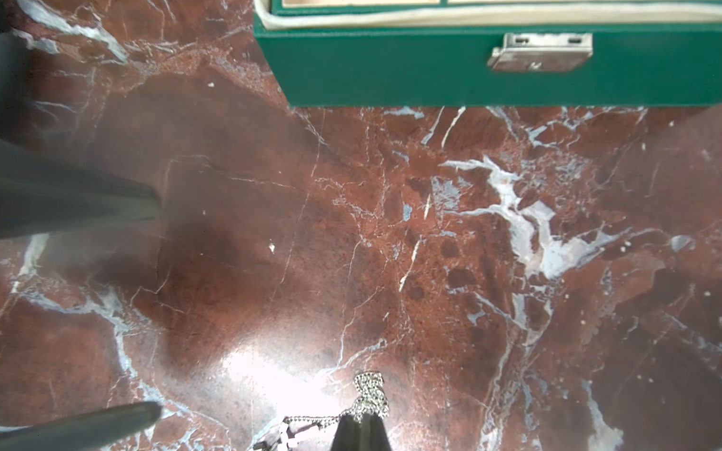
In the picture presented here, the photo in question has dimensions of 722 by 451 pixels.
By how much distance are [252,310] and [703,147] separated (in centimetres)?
25.7

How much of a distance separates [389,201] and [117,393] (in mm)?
184

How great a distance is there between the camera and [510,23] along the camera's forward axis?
12.8 cm

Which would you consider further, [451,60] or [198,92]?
[198,92]

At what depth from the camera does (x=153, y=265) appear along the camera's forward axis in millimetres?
184

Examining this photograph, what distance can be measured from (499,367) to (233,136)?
0.191 m

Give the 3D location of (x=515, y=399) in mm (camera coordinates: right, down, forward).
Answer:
(81, 86, 165)

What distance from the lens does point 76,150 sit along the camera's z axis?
0.638 ft

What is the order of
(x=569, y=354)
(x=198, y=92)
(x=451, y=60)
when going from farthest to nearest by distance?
(x=198, y=92) > (x=569, y=354) > (x=451, y=60)

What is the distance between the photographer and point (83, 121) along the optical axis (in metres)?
0.196

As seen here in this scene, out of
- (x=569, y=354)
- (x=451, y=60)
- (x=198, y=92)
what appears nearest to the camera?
(x=451, y=60)

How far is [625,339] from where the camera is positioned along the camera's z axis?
166 millimetres

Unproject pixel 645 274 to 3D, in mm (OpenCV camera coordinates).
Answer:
(150, 25, 169)

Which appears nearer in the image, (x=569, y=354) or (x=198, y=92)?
(x=569, y=354)

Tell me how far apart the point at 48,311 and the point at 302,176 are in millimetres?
166

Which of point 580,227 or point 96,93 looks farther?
point 96,93

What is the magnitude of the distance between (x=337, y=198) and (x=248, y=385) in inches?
4.28

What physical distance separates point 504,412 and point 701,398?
0.099 m

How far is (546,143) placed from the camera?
180 mm

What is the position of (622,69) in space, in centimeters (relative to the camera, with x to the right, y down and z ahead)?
(11.6, -6.4, 14.8)

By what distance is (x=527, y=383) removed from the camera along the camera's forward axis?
16.6 cm

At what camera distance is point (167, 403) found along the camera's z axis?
0.174 meters

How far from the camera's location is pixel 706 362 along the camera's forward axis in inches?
6.39
